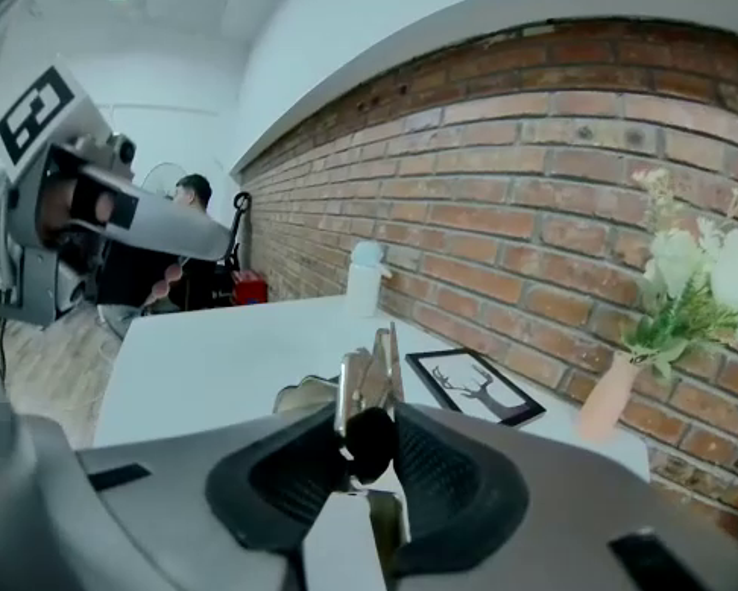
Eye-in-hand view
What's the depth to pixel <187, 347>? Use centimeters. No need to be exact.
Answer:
34 centimeters, roughly.
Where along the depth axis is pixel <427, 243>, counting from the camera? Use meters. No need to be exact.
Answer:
Approximately 0.51 meters.
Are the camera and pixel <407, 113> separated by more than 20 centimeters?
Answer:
yes
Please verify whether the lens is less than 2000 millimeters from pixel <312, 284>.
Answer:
yes
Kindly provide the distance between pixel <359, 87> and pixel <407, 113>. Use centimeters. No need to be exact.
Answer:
I get 31 centimeters.
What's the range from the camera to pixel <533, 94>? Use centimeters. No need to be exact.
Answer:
Looks like 28 centimeters.
